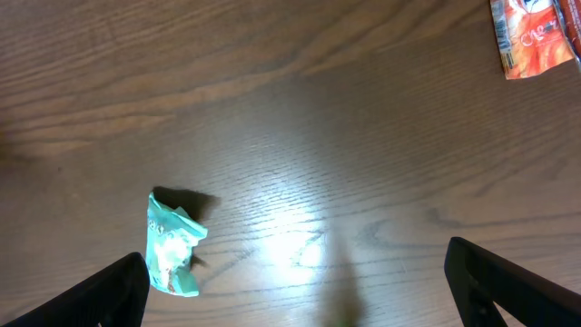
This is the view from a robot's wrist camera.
Q: To put the teal packet at 176,232 dead centre, is aiming the camera a bit more to the right the correct fix?
A: no
Q: Seen from the camera, which direction should I sweep my arm to get from the orange packet at 533,46 over to the teal packet at 176,232: right or left?
A: left
Q: Is the gripper's horizontal pixel coordinate smaller or larger than the orange packet at 533,46's, when x is measured from the left edge of the camera image?
A: smaller
Q: If a horizontal line swept up the image from its bottom edge, which would it touch first, the teal packet at 176,232 or the orange packet at 533,46?
A: the teal packet
